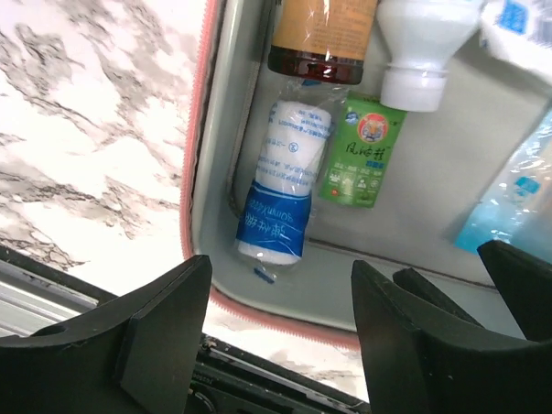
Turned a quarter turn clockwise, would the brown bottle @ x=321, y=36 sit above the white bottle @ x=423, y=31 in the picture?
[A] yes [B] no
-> A
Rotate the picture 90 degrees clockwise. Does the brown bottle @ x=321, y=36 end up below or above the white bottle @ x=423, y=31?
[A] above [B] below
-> A
